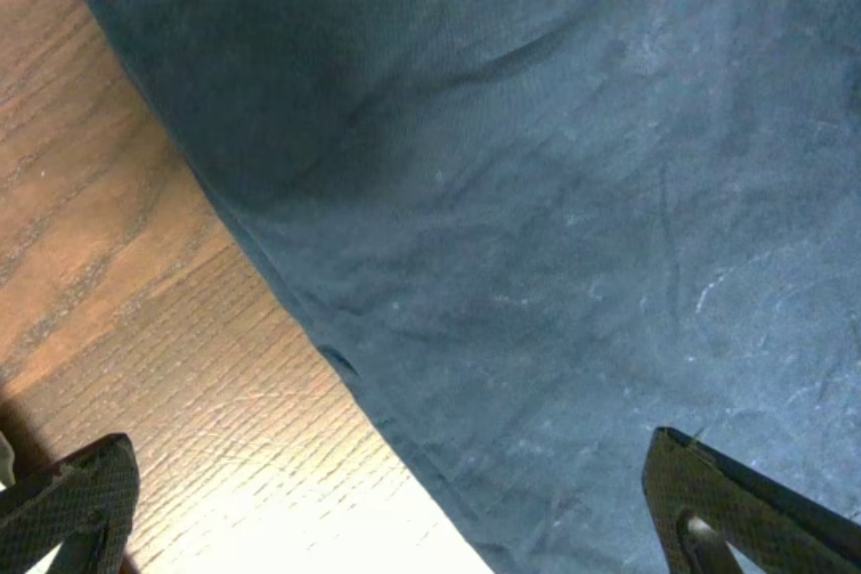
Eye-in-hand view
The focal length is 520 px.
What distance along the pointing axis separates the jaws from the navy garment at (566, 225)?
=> 13 centimeters.
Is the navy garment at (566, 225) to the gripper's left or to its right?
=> Right.
